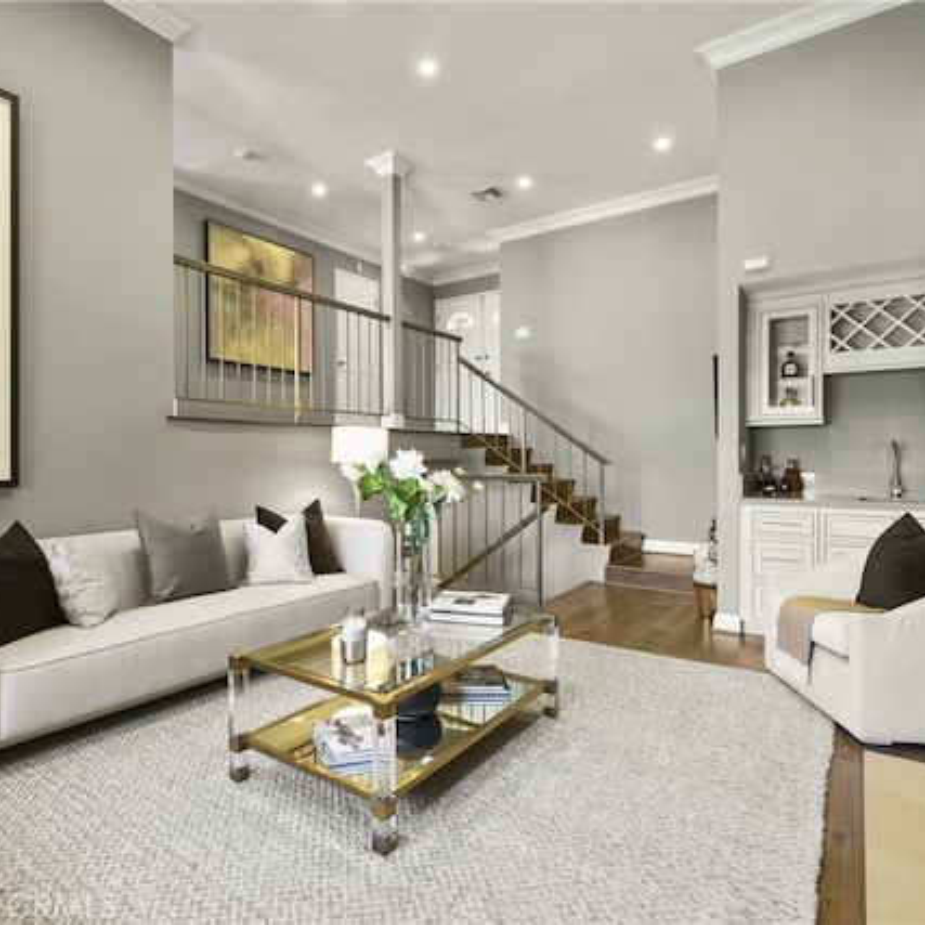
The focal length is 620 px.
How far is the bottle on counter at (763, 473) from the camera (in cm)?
446.5
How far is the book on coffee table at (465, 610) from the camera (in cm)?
244.3
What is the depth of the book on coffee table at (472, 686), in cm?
237.5
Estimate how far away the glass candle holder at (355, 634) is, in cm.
199.5
